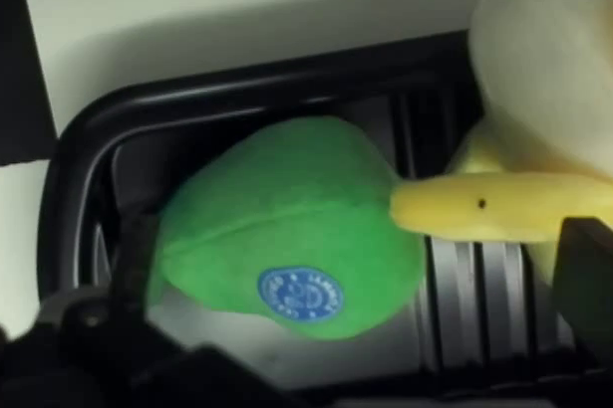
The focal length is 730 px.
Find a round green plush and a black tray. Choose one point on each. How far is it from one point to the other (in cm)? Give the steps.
Round green plush: pixel (292, 224), depth ≈ 19.9 cm
Black tray: pixel (261, 87), depth ≈ 22.3 cm
Difference across the image ≈ 4.0 cm
Depth difference = 22.3 − 19.9 = 2.4 cm
Distance = √(difference across the image² + depth difference²) = √(4.0² + 2.4²) = 4.7 cm
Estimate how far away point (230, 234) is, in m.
0.210
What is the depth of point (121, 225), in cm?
25.8
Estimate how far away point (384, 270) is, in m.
0.201
